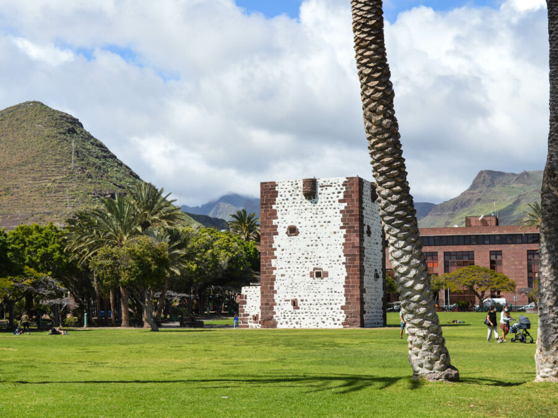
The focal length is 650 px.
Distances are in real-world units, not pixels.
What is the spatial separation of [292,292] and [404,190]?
27687 millimetres

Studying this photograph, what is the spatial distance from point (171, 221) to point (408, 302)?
40.4 metres

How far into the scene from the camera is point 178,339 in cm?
2765

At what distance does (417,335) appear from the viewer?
12.2 metres

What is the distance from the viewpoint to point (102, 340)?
26721 mm

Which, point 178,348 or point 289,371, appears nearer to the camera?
point 289,371

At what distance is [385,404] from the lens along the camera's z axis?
10.1m

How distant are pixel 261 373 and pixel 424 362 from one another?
3834mm

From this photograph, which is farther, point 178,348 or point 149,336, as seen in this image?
point 149,336

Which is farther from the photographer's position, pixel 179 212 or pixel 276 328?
pixel 179 212

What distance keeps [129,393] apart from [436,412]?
16.9ft

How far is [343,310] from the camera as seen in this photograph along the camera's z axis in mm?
38371

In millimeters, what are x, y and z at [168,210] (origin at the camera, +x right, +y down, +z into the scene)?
(-8634, 144, 50486)

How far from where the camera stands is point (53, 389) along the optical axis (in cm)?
1147

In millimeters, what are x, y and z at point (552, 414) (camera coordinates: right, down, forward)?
(3957, 2974, 9286)

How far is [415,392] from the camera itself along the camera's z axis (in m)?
11.1

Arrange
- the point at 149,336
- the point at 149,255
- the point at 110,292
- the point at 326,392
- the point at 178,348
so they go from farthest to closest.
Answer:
the point at 110,292
the point at 149,255
the point at 149,336
the point at 178,348
the point at 326,392

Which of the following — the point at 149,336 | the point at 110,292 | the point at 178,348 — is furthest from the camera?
the point at 110,292

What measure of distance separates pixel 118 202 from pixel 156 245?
9.61 meters

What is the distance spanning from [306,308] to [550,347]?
27.4 metres

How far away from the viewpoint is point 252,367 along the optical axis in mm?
15429

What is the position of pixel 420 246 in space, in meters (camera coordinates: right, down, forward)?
(2.68, 0.71, 12.19)

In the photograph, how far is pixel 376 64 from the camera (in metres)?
12.4
